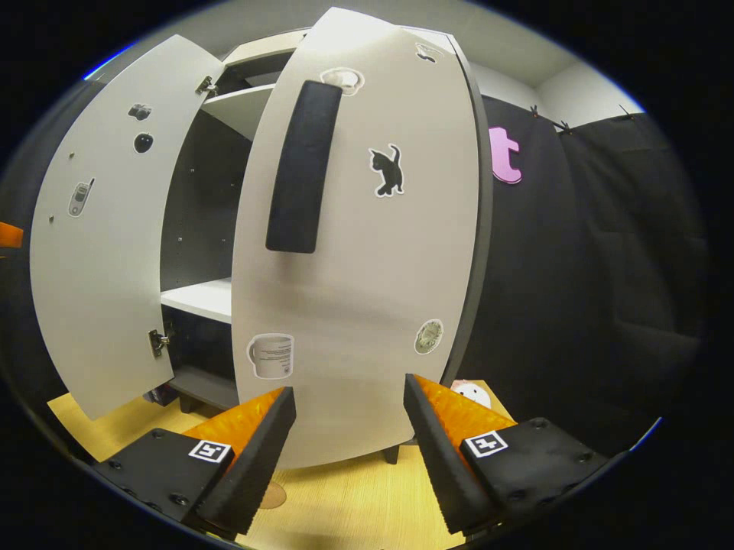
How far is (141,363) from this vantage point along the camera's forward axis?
0.749ft

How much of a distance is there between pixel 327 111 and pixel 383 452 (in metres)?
0.684

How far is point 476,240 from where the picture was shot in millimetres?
271

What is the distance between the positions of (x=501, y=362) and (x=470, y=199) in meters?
0.826

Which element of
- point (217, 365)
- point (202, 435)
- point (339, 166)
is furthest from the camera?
point (217, 365)

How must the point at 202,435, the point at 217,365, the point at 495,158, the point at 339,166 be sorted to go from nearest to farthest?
the point at 202,435, the point at 339,166, the point at 217,365, the point at 495,158

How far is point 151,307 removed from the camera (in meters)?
0.263

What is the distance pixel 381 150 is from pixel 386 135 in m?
0.023

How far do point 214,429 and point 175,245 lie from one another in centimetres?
39.7

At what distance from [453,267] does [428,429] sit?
0.210 meters

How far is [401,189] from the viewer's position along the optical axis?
0.219 m

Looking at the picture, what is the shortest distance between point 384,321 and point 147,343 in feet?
1.198

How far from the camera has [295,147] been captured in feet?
0.419

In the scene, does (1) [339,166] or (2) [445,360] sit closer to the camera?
(1) [339,166]

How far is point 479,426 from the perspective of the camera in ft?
0.249

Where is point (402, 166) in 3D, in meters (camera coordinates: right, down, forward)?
(0.037, -0.120, 0.215)

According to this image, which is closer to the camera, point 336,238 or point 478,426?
point 478,426

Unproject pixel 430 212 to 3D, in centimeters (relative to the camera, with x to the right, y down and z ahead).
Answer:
(6.6, -7.2, 23.5)

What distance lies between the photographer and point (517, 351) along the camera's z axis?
0.781m

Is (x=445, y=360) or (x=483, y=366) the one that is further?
(x=483, y=366)

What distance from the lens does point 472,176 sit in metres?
0.248

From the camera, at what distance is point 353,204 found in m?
0.203

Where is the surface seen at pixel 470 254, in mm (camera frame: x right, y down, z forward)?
(123, -27, 269)
